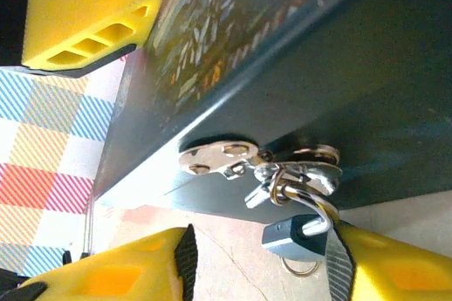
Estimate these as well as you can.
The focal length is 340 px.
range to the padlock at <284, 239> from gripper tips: 1.5 centimeters
